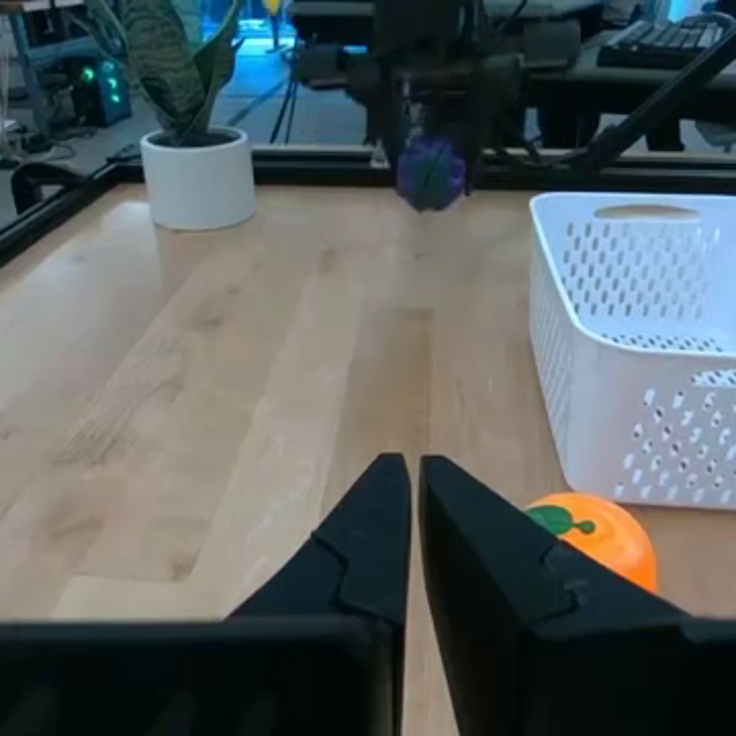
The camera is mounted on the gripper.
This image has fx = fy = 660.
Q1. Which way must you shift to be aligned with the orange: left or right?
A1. right

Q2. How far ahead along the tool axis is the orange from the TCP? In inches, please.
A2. approx. 4.0 in

